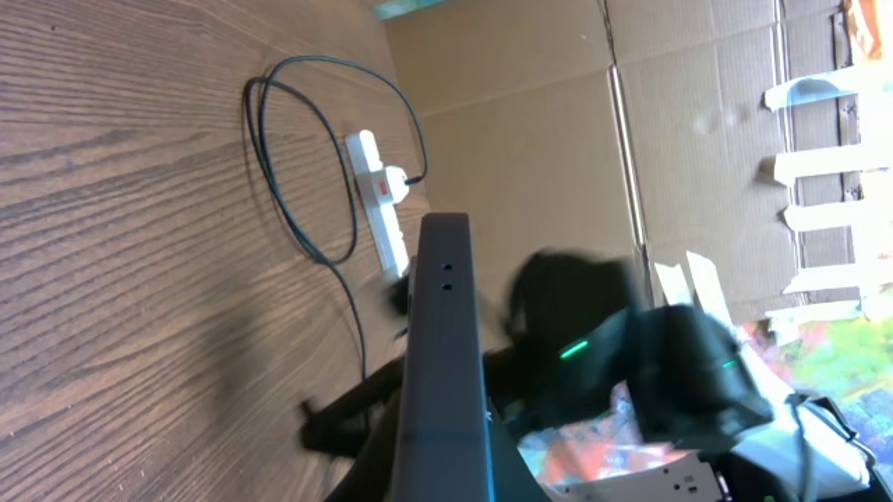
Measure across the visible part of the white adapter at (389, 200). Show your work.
Physical size ≈ 6.0 cm
Endpoints: (364, 208), (404, 196)
Apparent size = √((404 - 364)² + (208 - 196)²) = 42 px
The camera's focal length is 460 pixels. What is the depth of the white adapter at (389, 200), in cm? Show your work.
Depth = focal length · physical size / apparent size = 460 · 6.0 / 42 = 65.7 cm
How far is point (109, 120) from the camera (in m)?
0.265
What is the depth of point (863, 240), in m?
0.894
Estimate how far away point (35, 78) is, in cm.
22.9
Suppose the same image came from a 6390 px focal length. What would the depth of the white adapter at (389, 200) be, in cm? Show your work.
Depth = focal length · physical size / apparent size = 6390 · 6.0 / 42 = 912.9 cm
